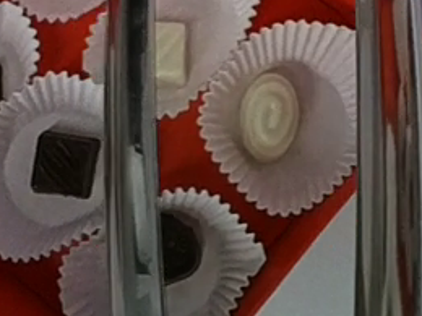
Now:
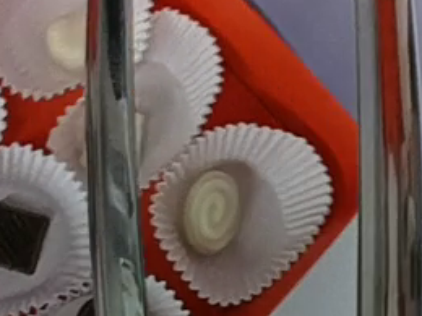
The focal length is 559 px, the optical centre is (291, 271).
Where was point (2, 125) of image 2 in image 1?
[35, 55]
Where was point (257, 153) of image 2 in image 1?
[313, 51]
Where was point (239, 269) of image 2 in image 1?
[300, 175]
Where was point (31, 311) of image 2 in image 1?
[83, 238]
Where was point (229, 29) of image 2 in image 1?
out of view
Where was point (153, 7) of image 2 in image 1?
out of view
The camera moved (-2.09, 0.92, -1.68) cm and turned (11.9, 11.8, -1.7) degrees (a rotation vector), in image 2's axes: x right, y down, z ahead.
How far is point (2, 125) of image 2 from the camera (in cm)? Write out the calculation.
Same point in image 1: (35, 55)
Lens distortion: too large to triangulate
Depth by eye ≈ 19.9 cm
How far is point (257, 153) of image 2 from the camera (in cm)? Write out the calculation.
Same point in image 1: (313, 51)
Lens distortion: too large to triangulate
Depth by eye ≈ 24.5 cm
